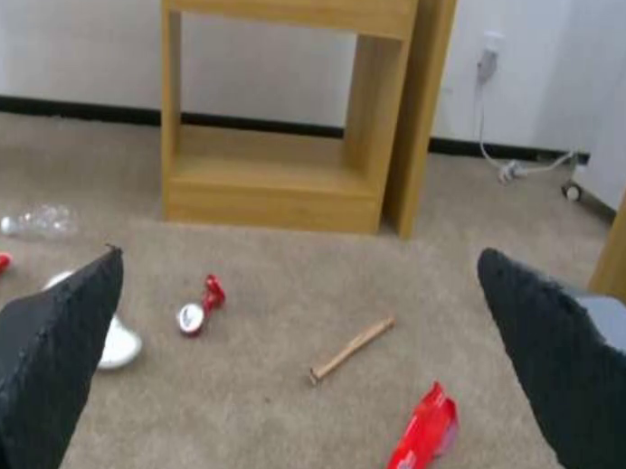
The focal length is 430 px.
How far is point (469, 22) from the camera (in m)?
1.665
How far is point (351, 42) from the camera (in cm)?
164.9
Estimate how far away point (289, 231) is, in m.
1.166
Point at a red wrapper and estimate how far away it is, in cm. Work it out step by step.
Pixel: (421, 443)
Opposite edges: (400, 441), (434, 459)
Size in pixels = √((434 − 400)² + (459 − 441)²) = 38 px
Physical size ≈ 5.7 cm
Depth = focal length × physical size ÷ size in pixels = 430 × 5.7 ÷ 38 = 64.5 cm
